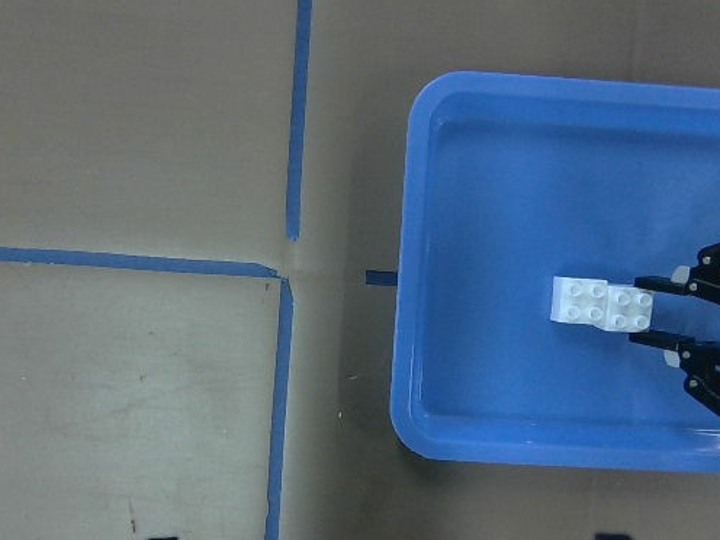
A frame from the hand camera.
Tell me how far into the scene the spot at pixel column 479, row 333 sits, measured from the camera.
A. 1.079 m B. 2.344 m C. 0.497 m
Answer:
C
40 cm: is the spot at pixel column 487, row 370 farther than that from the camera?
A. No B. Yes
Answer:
B
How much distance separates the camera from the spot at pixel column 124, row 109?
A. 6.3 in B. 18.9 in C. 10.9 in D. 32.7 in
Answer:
B
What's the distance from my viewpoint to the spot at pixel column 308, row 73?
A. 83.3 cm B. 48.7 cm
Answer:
B
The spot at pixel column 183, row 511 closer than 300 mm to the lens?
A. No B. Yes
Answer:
A
